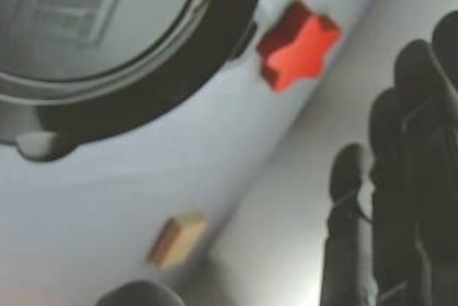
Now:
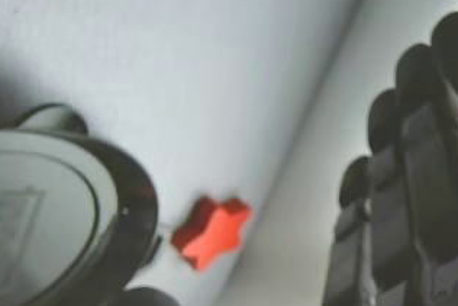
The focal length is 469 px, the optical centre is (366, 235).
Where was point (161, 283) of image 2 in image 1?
[239, 92]
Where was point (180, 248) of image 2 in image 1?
[265, 56]
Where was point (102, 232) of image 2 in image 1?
[198, 2]
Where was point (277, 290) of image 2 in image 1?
[347, 138]
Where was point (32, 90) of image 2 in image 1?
out of view
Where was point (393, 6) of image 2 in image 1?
out of view
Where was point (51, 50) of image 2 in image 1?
out of view
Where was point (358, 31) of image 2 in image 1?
out of view
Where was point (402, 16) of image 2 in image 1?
out of view
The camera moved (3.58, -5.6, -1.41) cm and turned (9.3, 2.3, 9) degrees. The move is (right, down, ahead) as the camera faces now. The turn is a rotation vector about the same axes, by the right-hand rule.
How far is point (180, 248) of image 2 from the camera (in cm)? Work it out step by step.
In image 1: (265, 56)
Lens distortion: small
With the camera's turn undone = (265, 56) rotated by (-9.3, -2.3, -9) degrees = (230, 156)
Disparity in y = 156 - 248 = -92 px
Pixels from centre = 156 - 235 = -79 px
Depth = (focal length × move down - pixels from centre × move ahead) / disparity = (469 × (-5.6) - (-79) × (-1.41)) / (-92) = (-2626.4 - 111.39) / (-92) = -2737.79 / (-92) = 29.8 cm
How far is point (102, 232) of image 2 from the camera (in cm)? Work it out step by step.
In image 1: (198, 2)
Lens distortion: small
With the camera's turn undone = (198, 2) rotated by (-9.3, -2.3, -9) degrees = (160, 116)
Disparity in y = 116 - 232 = -116 px
Pixels from centre = 116 - 235 = -119 px
Depth = (focal length × move down - pixels from centre × move ahead) / disparity = (469 × (-5.6) - (-119) × (-1.41)) / (-116) = (-2626.4 - 167.79) / (-116) = -2794.19 / (-116) = 24.1 cm
